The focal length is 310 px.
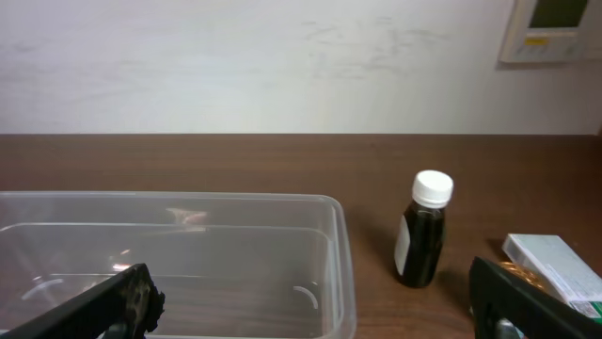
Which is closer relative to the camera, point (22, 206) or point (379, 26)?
point (22, 206)

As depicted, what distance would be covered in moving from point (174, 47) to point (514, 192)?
2.035ft

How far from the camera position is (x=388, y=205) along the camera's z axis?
419mm

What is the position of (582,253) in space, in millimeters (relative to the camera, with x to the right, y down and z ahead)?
(317, 95, 337)

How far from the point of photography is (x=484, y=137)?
24.11 inches

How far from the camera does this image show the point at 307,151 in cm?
57.0

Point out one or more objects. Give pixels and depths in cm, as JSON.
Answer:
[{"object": "dark bottle", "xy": [424, 231], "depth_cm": 26.7}, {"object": "box", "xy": [555, 264], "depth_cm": 28.4}, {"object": "container", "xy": [188, 200], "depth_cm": 26.5}]

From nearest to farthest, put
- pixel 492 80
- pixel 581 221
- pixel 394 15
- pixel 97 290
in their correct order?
pixel 97 290 < pixel 581 221 < pixel 394 15 < pixel 492 80

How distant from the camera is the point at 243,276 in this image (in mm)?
312

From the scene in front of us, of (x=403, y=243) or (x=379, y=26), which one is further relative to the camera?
(x=379, y=26)

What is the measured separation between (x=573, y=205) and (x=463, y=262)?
0.730 feet

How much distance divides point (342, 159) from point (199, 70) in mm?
323

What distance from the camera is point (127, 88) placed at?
23.93 inches

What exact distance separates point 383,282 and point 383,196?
0.511ft

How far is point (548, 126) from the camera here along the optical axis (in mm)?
615

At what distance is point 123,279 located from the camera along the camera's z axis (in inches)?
3.08

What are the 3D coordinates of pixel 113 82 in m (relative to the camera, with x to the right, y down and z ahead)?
(-0.368, -0.171, 0.602)

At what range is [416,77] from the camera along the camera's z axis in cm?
57.9
